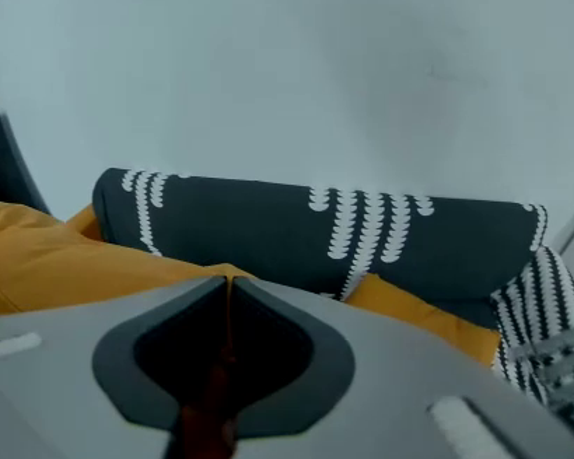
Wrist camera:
**How far is the spot at pixel (343, 28) from me, looking through this camera?**
28.6 cm

**What's the camera depth reading for the spot at pixel (157, 17)?**
25.9 cm

**Check the photo: how much farther is the spot at pixel (203, 172) than the spot at pixel (254, 130)?**
9.2 cm

